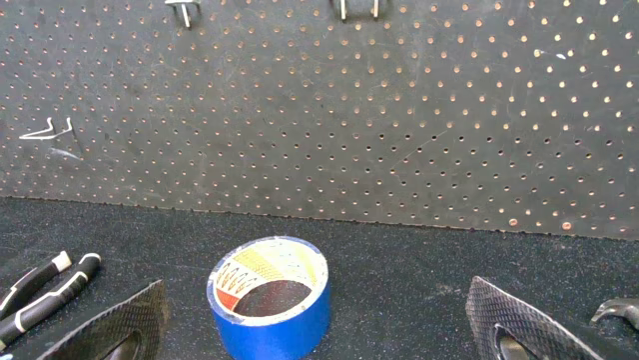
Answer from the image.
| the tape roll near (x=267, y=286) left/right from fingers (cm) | left by 5.0 |
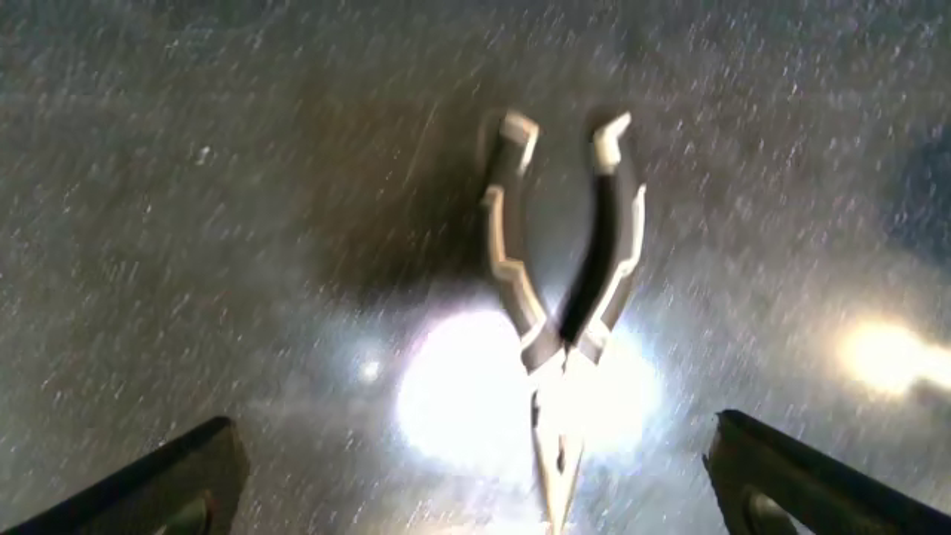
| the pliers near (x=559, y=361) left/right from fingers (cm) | right by 3.2 |
